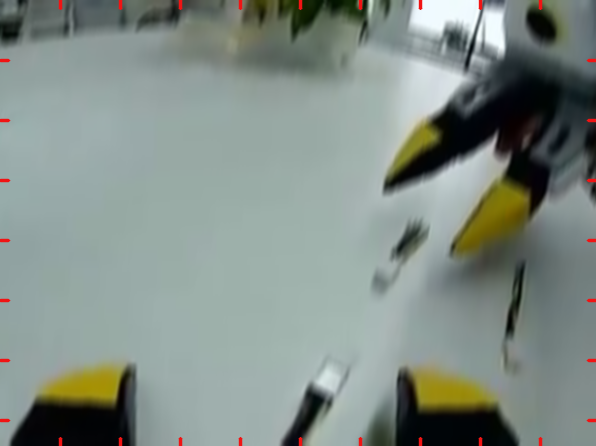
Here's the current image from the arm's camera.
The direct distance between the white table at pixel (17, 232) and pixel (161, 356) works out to eleven centimetres.
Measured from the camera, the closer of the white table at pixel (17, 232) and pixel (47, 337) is pixel (47, 337).
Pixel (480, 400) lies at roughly nine centimetres from the camera.
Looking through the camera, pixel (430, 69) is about one hundred twenty-three centimetres away.
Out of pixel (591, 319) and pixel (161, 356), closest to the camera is pixel (161, 356).
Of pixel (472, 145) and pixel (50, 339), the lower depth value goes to pixel (50, 339).
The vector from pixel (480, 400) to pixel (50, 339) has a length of fifteen centimetres.
